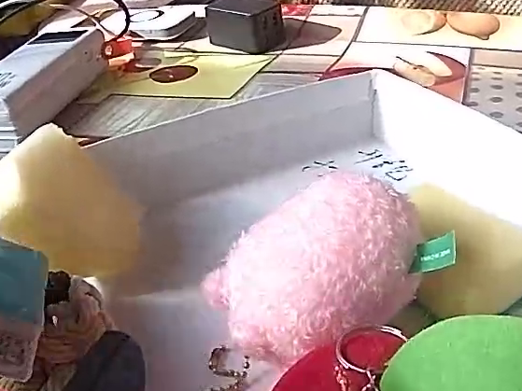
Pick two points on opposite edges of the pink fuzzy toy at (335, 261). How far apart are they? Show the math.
Actual size ~ 6.9 cm
Endpoints: (229, 335), (414, 208)
Size in the image = sqrt((414 - 229)**2 + (335 - 208)**2) = 224 px
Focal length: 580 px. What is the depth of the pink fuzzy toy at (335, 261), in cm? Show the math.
Distance = focal length * actual size / size in the image = 580 * 6.9 / 224 = 17.9 cm
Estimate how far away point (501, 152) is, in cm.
24.5
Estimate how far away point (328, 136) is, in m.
0.30
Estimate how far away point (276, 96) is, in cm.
28.4
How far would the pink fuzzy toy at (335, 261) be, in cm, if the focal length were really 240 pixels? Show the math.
Distance = focal length * actual size / size in the image = 240 * 6.9 / 224 = 7.4 cm
